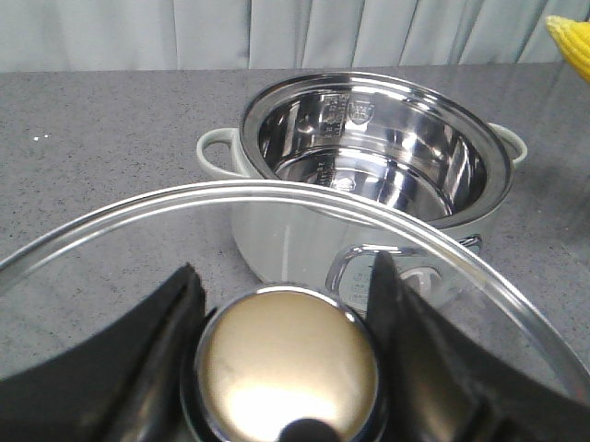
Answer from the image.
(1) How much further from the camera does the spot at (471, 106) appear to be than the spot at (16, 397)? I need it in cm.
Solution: 68.5 cm.
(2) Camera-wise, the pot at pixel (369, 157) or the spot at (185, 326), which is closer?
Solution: The spot at (185, 326).
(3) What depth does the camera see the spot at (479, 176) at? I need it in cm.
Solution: Depth: 39.1 cm.
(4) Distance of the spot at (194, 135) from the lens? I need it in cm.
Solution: 59.9 cm or so.
